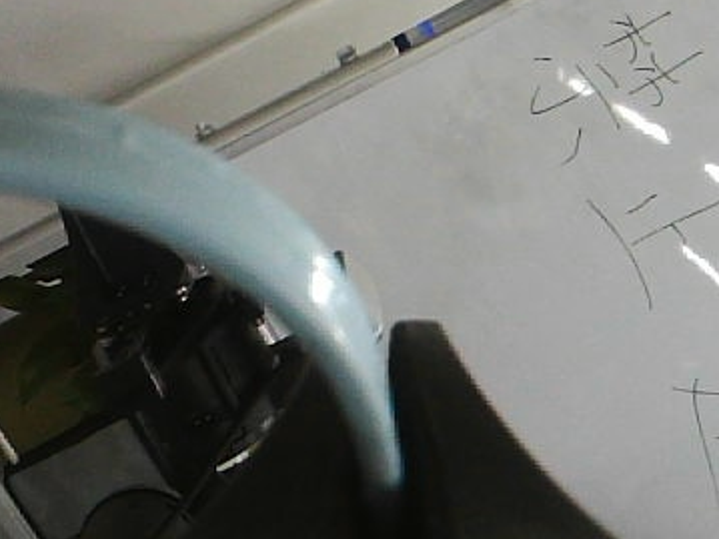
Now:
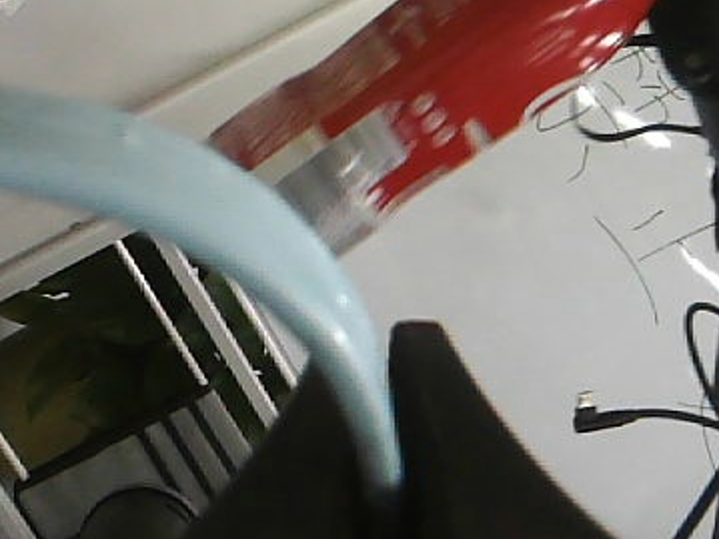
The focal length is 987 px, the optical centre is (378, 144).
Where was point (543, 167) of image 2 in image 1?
[536, 150]
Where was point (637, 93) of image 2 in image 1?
[632, 76]
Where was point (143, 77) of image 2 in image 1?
[134, 60]
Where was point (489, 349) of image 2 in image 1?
[481, 333]
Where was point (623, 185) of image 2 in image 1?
[616, 168]
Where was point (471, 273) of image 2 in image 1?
[463, 257]
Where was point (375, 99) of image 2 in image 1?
moved
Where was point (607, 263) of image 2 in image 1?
[600, 247]
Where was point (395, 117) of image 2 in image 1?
moved
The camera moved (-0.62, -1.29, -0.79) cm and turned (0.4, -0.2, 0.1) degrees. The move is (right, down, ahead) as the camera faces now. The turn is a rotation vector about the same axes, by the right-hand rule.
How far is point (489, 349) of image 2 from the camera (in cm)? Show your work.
Same point in image 1: (481, 333)
Lens distortion: small
Without the rotation = (481, 333) rotated by (-0.4, 0.2, -0.1) degrees = (485, 340)
Disparity in y = 340 − 349 = -9 px, too small to triangulate
Depth by eye ≈ 122.3 cm
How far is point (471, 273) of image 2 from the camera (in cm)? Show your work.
Same point in image 1: (463, 257)
Lens distortion: small
Without the rotation = (463, 257) rotated by (-0.4, 0.2, -0.1) degrees = (467, 264)
Disparity in y = 264 − 273 = -9 px, too small to triangulate
Depth by eye ≈ 120.6 cm
